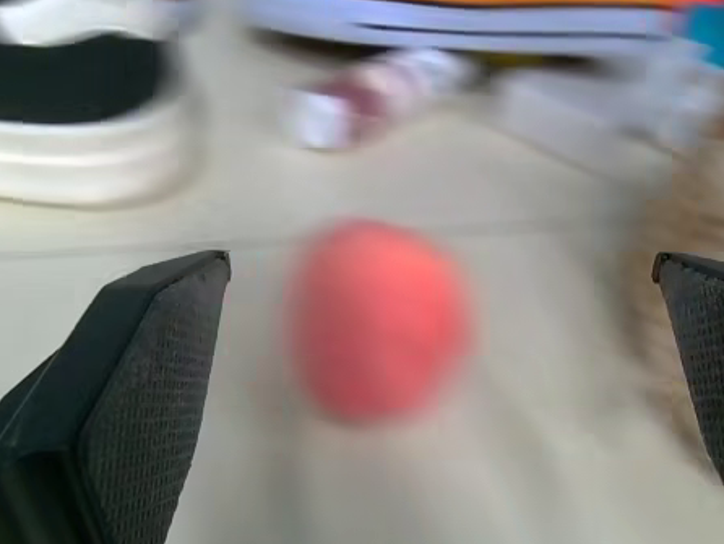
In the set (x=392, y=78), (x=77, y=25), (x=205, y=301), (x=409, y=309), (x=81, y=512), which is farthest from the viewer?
(x=392, y=78)

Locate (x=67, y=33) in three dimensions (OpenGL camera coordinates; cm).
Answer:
(-11.3, 9.2, -24.2)

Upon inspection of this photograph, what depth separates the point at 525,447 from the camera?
0.224m

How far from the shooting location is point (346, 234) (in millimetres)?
207

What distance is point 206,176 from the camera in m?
0.319

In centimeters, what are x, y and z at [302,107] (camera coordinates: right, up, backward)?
(-3.1, 8.7, -33.5)

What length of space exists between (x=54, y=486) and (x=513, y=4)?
0.355 metres

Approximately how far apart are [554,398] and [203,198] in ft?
0.592

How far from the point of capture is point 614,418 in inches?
9.37

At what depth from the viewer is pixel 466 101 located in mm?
402

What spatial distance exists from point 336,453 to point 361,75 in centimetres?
21.3

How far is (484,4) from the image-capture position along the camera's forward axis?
1.159 feet

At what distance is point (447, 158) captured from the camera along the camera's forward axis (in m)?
0.357

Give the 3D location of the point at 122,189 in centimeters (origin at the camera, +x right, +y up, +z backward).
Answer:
(-10.6, 3.7, -28.4)

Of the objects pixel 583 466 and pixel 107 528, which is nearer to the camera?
pixel 107 528

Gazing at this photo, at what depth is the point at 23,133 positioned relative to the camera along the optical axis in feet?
0.855

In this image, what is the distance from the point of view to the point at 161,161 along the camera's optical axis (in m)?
0.293

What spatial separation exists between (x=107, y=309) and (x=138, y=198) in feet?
0.764

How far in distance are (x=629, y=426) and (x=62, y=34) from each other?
0.853ft

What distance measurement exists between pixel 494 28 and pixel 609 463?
9.77 inches

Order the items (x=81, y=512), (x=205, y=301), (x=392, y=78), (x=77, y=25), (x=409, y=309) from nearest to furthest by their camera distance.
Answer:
(x=81, y=512) < (x=205, y=301) < (x=409, y=309) < (x=77, y=25) < (x=392, y=78)

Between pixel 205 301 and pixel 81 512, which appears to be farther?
pixel 205 301

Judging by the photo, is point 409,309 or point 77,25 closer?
point 409,309
